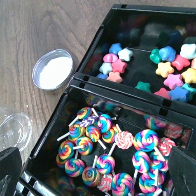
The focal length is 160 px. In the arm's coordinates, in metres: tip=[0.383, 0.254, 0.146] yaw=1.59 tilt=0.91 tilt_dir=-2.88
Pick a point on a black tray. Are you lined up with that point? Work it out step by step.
Black tray: pixel (134, 105)
Going straight down, the gripper lands at: (122, 166)
Offset right in the image ≈ 0.025 m
Offset up in the image ≈ 0.051 m
Image right, in the arm's axes = (cos(yaw), sin(yaw)) = (cos(1.59), sin(1.59)) = (-0.019, 1.000)
Image up, in the arm's axes = (-sin(yaw), cos(yaw)) = (-1.000, -0.019)
Move = offset right * image right + offset up * image up = 0.025 * (-0.019, 1.000) + 0.051 * (-1.000, -0.019) = (-0.051, 0.024) m
Target = tip + move = (0.383, 0.254) + (-0.051, 0.024) = (0.332, 0.278) m
Distance to move = sqrt((-0.051)^2 + 0.024^2) = 0.056 m
Lined up (within 0.02 m)? 0.056 >= 0.02, so no
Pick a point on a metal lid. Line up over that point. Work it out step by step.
Metal lid: pixel (52, 75)
Going straight down, the gripper lands at: (122, 166)
Offset right in the image ≈ -0.123 m
Offset up in the image ≈ 0.162 m
Image right, in the arm's axes = (cos(yaw), sin(yaw)) = (cos(1.59), sin(1.59)) = (-0.019, 1.000)
Image up, in the arm's axes = (-sin(yaw), cos(yaw)) = (-1.000, -0.019)
Move = offset right * image right + offset up * image up = -0.123 * (-0.019, 1.000) + 0.162 * (-1.000, -0.019) = (-0.160, -0.126) m
Target = tip + move = (0.383, 0.254) + (-0.160, -0.126) = (0.223, 0.128) m
Distance to move = sqrt((-0.160)^2 + (-0.126)^2) = 0.204 m
Lined up already (within 0.02 m)? 0.204 >= 0.02, so no
